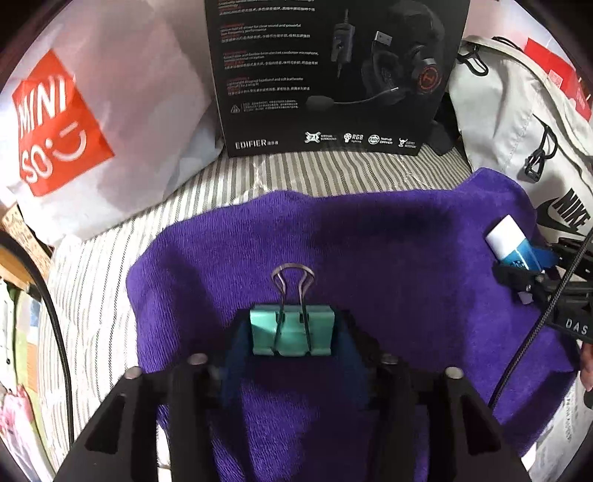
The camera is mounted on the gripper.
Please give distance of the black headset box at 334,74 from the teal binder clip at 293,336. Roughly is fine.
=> 7 inches or so.
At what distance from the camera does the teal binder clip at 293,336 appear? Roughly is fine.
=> The depth is 4 inches.
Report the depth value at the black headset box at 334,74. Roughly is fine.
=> Approximately 5 inches.
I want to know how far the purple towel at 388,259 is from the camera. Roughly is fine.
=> About 6 inches from the camera.
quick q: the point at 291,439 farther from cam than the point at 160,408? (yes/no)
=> Yes.
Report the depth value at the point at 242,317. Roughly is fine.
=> The camera is 4 inches from the point at 242,317.
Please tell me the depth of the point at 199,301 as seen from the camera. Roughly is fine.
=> 5 inches or so.
